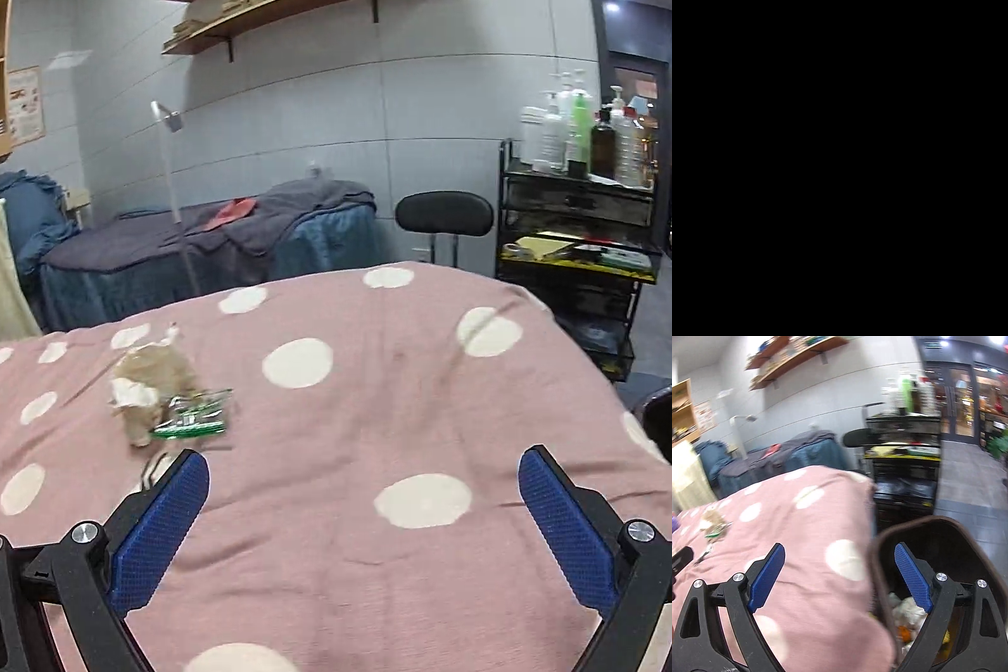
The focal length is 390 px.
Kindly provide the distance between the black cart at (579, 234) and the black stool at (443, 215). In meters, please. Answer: 0.463
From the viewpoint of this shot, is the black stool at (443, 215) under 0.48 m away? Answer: no
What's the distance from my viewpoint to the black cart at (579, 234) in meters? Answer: 0.686
